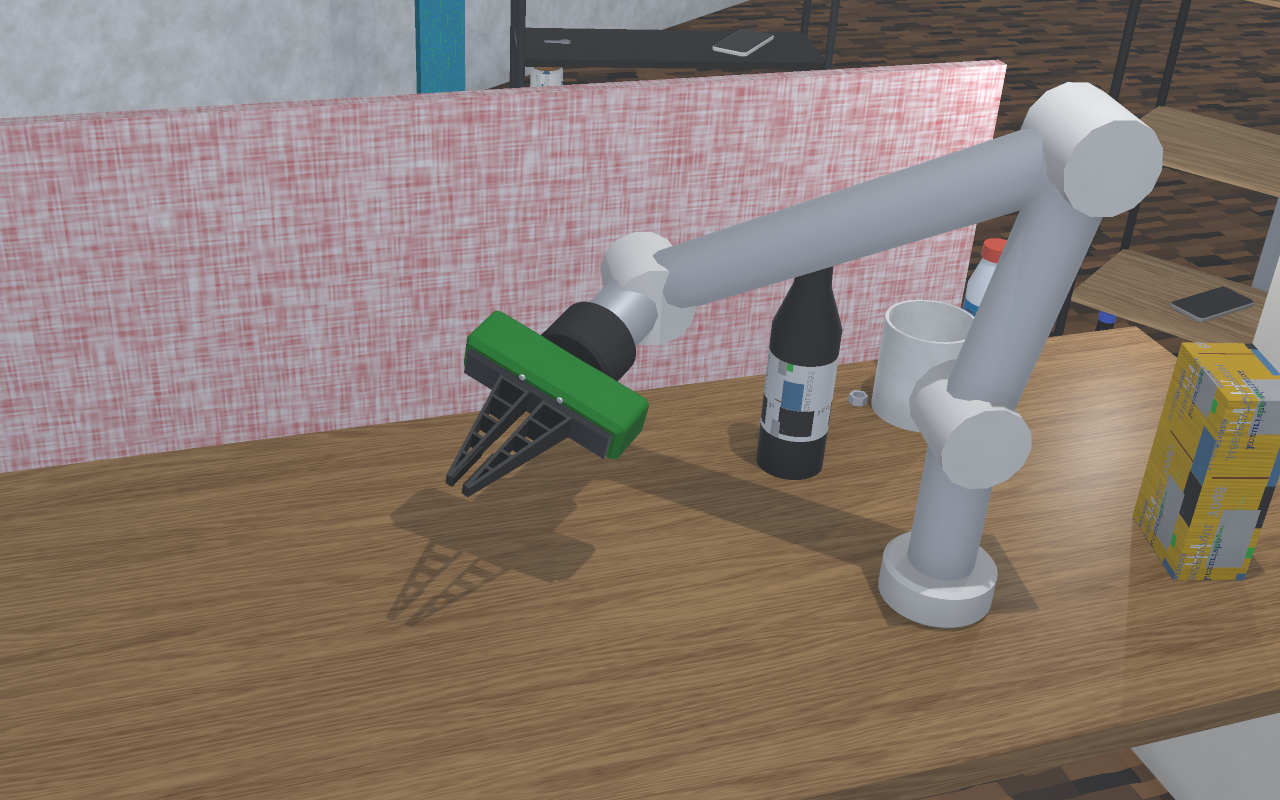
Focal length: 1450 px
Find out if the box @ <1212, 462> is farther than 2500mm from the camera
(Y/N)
N
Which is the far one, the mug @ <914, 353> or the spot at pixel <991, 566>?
mug @ <914, 353>
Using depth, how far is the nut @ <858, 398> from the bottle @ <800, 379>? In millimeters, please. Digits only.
181
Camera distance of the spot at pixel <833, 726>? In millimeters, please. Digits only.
1015
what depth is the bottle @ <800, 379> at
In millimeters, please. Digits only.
1227
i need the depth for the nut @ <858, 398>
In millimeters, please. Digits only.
1391
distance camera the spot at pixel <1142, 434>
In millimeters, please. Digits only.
1380
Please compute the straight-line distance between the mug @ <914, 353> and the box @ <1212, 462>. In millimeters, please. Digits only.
292
